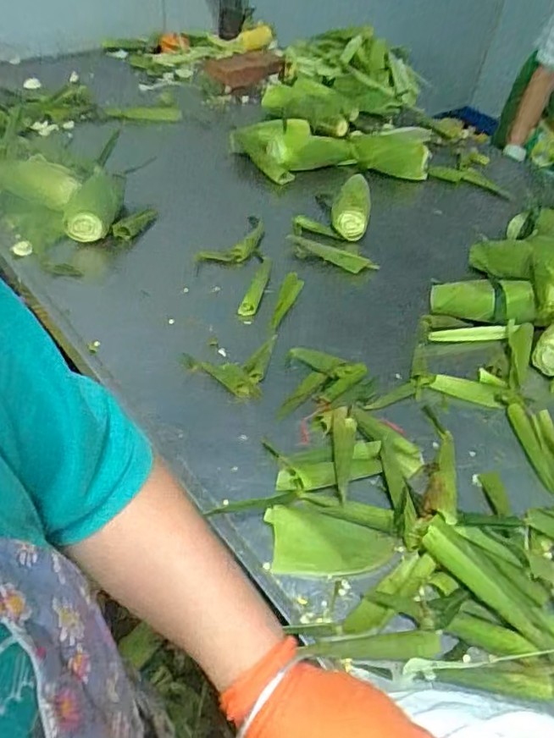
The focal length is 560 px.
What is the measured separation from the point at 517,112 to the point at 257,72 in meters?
0.747

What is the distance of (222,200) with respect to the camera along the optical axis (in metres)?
1.322

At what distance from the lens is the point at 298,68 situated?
1.597 m

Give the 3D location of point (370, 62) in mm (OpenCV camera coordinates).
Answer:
(262, -860, 1571)

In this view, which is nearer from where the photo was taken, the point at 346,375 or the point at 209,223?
the point at 346,375

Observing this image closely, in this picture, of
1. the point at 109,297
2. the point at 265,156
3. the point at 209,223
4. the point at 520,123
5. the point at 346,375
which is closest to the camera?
the point at 346,375

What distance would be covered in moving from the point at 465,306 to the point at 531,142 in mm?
938

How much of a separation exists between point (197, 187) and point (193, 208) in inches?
2.20

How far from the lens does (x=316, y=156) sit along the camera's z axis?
127.0 centimetres

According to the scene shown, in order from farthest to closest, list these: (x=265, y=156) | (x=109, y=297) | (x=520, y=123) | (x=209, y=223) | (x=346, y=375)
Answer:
(x=520, y=123), (x=209, y=223), (x=265, y=156), (x=109, y=297), (x=346, y=375)

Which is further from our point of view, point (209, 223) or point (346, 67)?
point (346, 67)

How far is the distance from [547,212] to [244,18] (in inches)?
50.88

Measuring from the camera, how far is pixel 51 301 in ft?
2.945

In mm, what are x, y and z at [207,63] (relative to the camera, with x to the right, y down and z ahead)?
(-208, -920, 1689)

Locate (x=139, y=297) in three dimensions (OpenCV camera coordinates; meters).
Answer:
(-0.232, -0.121, 0.944)

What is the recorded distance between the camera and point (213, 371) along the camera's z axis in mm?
797

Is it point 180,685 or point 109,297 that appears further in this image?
point 180,685

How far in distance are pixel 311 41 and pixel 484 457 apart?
4.433 ft

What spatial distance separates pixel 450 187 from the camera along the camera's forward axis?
1272 millimetres

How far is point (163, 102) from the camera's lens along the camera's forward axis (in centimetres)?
153.0

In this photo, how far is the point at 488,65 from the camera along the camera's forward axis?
8.199ft

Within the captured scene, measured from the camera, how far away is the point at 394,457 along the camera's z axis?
0.796 m

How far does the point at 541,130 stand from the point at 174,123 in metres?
0.998
